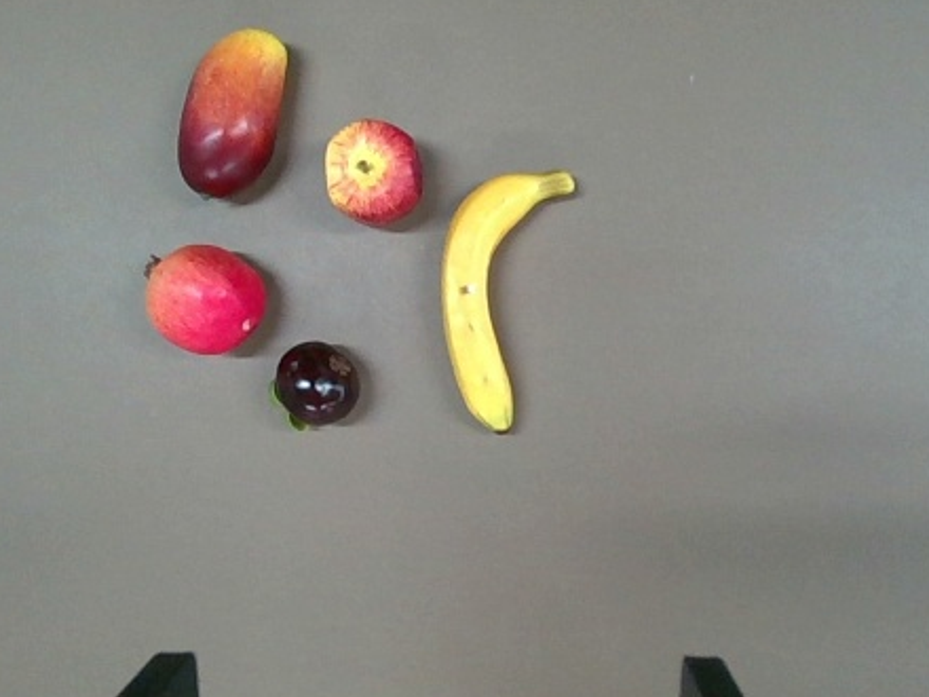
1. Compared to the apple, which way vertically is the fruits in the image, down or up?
down
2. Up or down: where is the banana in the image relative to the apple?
down
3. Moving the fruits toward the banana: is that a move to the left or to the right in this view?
right
